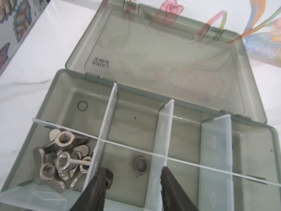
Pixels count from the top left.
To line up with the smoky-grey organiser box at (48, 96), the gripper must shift left.
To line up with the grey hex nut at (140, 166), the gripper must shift right.
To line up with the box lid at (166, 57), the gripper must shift right.
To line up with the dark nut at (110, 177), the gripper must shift left.
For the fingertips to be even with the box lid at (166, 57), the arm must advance 18.9 centimetres.
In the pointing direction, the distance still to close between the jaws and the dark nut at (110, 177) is 4.8 centimetres.
